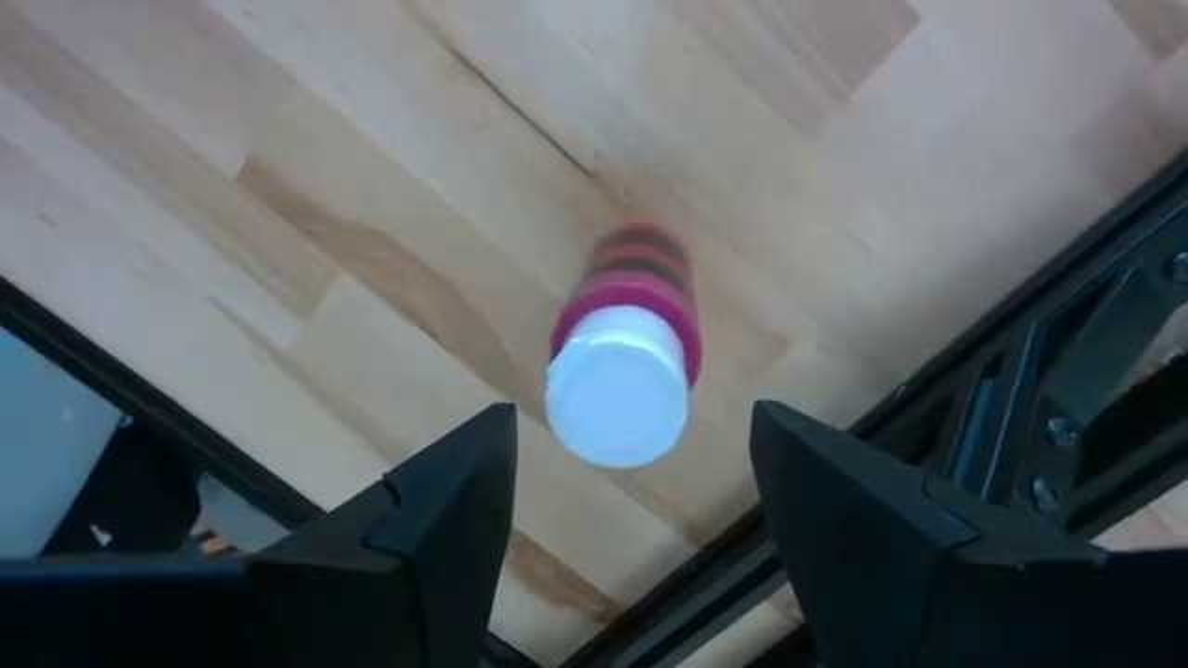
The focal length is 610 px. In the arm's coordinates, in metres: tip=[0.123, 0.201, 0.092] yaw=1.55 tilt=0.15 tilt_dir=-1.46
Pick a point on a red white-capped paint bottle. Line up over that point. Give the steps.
Red white-capped paint bottle: pixel (626, 353)
Going straight down, the gripper lands at: (651, 421)
Gap right in the picture ≈ -0.005 m
Gap up in the picture ≈ 0.012 m
Picture right, in the arm's axes = (cos(yaw), sin(yaw)) = (cos(1.55), sin(1.55)) = (0.021, 1.000)
Picture up, in the arm's axes = (-sin(yaw), cos(yaw)) = (-1.000, 0.021)
Move = gap right × picture right + gap up × picture up = -0.005 × (0.021, 1.000) + 0.012 × (-1.000, 0.021) = (-0.012, -0.005) m
Target = tip + move = (0.123, 0.201) + (-0.012, -0.005) = (0.111, 0.196) m
Distance to move = √((-0.012)² + (-0.005)²) = 0.013 m
Lined up already (within 0.02 m)? 0.013 < 0.02, so yes
